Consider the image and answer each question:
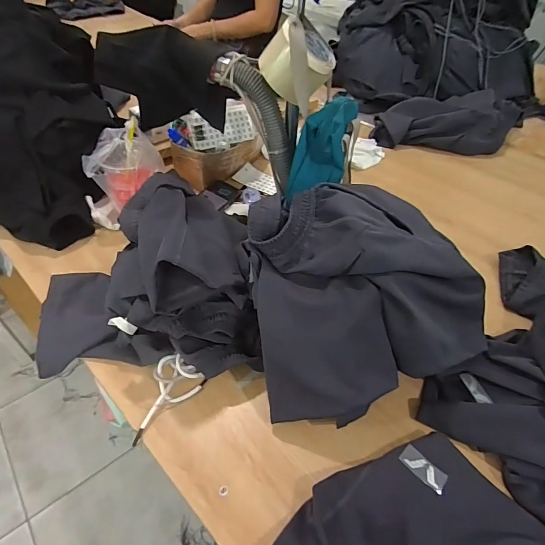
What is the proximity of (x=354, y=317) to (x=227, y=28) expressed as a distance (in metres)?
1.384

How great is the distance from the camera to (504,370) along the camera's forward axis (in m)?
0.549

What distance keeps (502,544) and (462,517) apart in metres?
0.042

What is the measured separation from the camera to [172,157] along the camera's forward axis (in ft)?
2.885

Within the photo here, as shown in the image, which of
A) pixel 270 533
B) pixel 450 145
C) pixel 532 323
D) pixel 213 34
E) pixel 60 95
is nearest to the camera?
pixel 270 533

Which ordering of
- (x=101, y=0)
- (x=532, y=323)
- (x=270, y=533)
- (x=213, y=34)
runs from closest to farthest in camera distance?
(x=270, y=533) → (x=532, y=323) → (x=213, y=34) → (x=101, y=0)

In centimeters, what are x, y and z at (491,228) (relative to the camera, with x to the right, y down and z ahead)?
(47.1, -9.5, 79.3)

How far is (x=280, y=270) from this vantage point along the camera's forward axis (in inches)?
18.83

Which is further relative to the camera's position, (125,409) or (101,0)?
(101,0)

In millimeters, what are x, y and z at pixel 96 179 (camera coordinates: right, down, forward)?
(-342, -181, 714)

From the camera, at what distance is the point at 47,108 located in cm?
73.6

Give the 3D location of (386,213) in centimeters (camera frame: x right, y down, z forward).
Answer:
(15.0, -7.7, 48.5)

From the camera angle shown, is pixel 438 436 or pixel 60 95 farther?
pixel 60 95

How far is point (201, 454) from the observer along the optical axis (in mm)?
484

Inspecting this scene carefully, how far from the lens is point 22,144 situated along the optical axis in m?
0.733

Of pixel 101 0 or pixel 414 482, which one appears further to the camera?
pixel 101 0

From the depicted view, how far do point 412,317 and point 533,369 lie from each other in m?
0.242

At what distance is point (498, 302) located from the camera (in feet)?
2.215

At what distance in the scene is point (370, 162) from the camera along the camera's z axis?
1010mm

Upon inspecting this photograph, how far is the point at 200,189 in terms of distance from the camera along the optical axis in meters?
0.872

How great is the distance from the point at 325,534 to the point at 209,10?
181.4 cm

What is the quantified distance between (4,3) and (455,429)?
113.6 cm

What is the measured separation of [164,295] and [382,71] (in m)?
1.044
